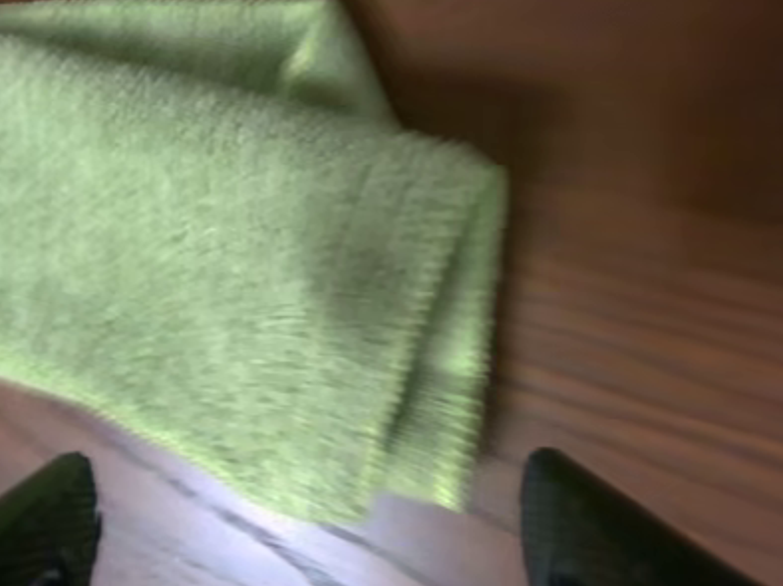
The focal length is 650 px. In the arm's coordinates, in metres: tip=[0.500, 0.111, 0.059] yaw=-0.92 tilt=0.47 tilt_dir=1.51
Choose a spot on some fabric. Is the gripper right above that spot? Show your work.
Fabric: pixel (100, 197)
Spot straight below the gripper: (377, 404)
Error right in the image ≈ -0.076 m
Error up in the image ≈ 0.043 m
Image right, in the arm's axes = (cos(yaw), sin(yaw)) = (cos(-0.92), sin(-0.92)) = (0.606, -0.796)
Image up, in the arm's axes = (-sin(yaw), cos(yaw)) = (0.796, 0.606)
Move = error right × image right + error up × image up = -0.076 × (0.606, -0.796) + 0.043 × (0.796, 0.606) = (-0.012, 0.087) m
Target = tip + move = (0.500, 0.111) + (-0.012, 0.087) = (0.488, 0.198) m
Distance to move = √((-0.012)² + 0.087²) = 0.088 m
Lined up (within 0.02 m)? 0.088 ≥ 0.02, so no
